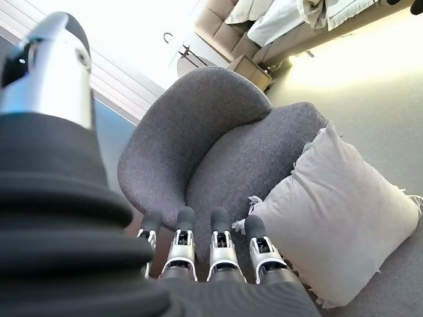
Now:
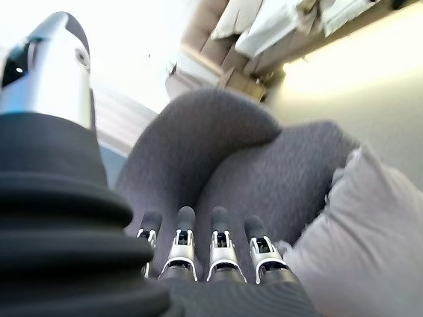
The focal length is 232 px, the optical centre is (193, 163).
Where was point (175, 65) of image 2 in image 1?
[187, 47]
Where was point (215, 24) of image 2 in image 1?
[230, 10]
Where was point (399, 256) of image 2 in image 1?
[338, 205]
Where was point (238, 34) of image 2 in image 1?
[251, 23]
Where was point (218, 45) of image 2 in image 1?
[231, 31]
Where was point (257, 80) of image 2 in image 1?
[265, 70]
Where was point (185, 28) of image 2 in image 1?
[201, 11]
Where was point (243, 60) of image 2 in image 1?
[253, 49]
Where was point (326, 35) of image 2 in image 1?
[329, 29]
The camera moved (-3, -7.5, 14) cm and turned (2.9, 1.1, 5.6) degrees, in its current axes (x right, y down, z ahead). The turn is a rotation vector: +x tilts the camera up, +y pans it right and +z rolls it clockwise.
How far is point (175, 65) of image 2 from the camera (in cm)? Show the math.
Same point in image 1: (187, 47)
Lens distortion: small
Without the rotation = (187, 47) rotated by (-2.9, -1.1, -5.6) degrees = (172, 63)
Disparity in x = 172 - 175 = -3 px, too small to triangulate
Depth by eye ≈ 208.5 cm
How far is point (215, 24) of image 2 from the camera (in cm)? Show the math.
Same point in image 1: (230, 10)
Lens distortion: too large to triangulate
Depth by eye ≈ 215.0 cm
